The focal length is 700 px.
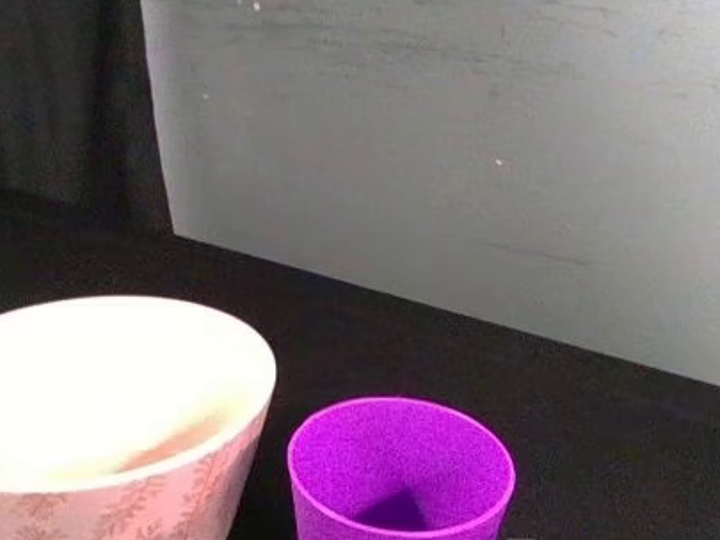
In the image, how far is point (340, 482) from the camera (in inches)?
8.87

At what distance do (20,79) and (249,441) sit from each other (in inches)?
31.46

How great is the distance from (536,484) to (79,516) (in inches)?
8.32

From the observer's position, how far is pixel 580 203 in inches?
28.42

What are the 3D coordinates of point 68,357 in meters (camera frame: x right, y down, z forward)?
(-0.125, 0.038, 0.290)

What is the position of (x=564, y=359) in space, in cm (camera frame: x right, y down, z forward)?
(12.3, 5.5, 42.7)

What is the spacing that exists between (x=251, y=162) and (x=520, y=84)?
365mm

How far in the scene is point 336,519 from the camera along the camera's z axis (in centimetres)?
17.0

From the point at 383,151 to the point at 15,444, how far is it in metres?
0.606

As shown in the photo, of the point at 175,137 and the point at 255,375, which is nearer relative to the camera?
the point at 255,375

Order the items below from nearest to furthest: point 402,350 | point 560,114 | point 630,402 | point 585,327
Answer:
point 630,402, point 402,350, point 560,114, point 585,327

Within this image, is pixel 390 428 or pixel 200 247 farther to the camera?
pixel 200 247

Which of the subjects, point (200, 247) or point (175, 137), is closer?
point (200, 247)

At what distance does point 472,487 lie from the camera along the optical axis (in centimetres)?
21.2

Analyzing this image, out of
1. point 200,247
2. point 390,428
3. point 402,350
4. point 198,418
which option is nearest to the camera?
point 390,428

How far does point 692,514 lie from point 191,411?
0.223 m

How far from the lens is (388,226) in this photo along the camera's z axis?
84.5cm

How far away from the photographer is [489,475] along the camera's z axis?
0.668 ft

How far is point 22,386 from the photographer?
0.277 metres

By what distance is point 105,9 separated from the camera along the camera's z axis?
0.841 meters

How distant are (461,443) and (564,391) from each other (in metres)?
0.197

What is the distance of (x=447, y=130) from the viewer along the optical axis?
770 millimetres

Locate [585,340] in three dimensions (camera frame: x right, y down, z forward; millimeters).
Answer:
(241, 76, 763)
